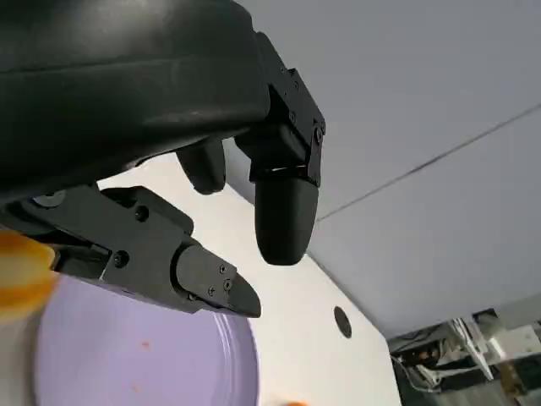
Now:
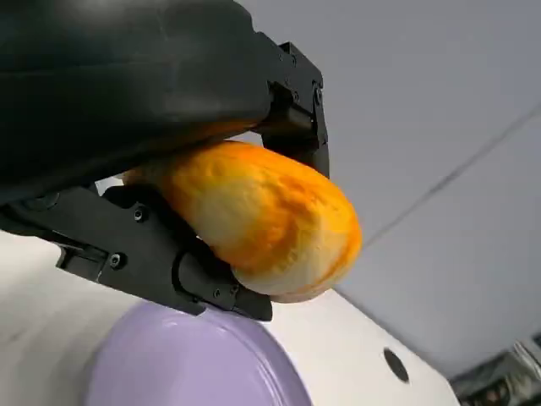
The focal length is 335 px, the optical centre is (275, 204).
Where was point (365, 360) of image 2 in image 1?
[316, 315]
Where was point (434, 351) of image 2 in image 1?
[379, 313]
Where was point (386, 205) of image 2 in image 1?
[365, 176]
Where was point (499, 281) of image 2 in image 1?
[452, 263]
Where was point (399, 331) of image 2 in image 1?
[352, 292]
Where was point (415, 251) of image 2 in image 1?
[383, 224]
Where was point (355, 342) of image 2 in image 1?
[310, 298]
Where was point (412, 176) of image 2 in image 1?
[395, 153]
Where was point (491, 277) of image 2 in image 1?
[446, 259]
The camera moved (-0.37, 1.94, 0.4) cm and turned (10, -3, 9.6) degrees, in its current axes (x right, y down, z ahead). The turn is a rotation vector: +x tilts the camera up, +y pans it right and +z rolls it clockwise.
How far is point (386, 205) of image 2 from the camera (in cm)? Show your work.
In image 1: (365, 176)
Lens distortion: small
Corrected for the turn = (365, 176) rotated by (-10, 3, -9.6) degrees = (383, 218)
Shift in y = 218 - 205 = 13 px
Pixels from centre = 218 - 204 = 14 px
Depth = (focal length * move down - pixels from centre * move ahead) / shift = (335 * 1.94 - 14 * 0.4) / 13 = (649.9 - 5.6) / 13 = 644.3 / 13 = 49.6 cm
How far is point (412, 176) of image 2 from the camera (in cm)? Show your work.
In image 1: (395, 153)
Lens distortion: small
Corrected for the turn = (395, 153) rotated by (-10, 3, -9.6) degrees = (408, 190)
Shift in y = 190 - 176 = 14 px
Pixels from centre = 190 - 204 = -14 px
Depth = (focal length * move down - pixels from centre * move ahead) / shift = (335 * 1.94 - (-14) * 0.4) / 14 = (649.9 - (-5.6)) / 14 = 655.5 / 14 = 46.8 cm
